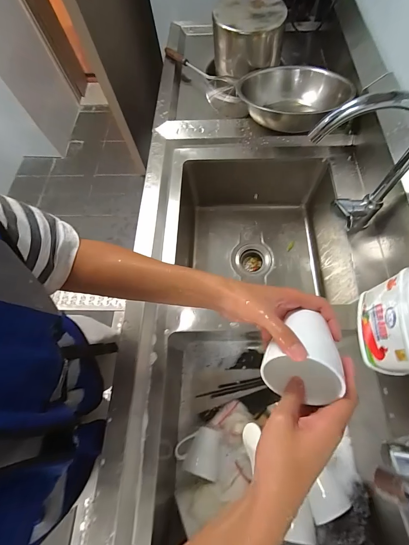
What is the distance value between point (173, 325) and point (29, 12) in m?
2.117

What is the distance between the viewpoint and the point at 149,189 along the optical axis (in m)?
0.690

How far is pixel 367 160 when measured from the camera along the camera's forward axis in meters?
0.684

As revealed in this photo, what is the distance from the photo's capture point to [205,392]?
0.744 meters

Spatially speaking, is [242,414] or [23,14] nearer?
[242,414]

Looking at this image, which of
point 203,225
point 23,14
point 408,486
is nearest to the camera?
point 408,486

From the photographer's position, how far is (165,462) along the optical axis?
0.668 m

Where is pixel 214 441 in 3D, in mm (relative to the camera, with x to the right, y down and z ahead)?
(28, 379, 681)

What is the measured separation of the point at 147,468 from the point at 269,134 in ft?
2.510

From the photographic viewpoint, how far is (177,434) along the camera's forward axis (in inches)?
27.27

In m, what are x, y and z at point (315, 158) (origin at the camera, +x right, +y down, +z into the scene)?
(0.301, -0.311, 0.669)

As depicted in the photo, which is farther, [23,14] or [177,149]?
[23,14]

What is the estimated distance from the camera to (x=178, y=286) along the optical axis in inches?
13.50

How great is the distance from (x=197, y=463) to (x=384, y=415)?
42.8cm

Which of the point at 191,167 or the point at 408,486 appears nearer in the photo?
the point at 408,486

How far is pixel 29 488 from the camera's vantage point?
296 millimetres

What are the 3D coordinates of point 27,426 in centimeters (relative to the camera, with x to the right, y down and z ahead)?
(-16.0, 13.5, 28.2)

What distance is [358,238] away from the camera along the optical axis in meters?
0.676

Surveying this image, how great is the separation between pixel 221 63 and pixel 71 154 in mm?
1327

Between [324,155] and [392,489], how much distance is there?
67.3 centimetres

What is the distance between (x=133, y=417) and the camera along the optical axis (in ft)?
1.761

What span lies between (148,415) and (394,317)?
44.6cm

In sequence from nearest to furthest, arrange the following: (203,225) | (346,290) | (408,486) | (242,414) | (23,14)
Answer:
(408,486) < (346,290) < (242,414) < (203,225) < (23,14)
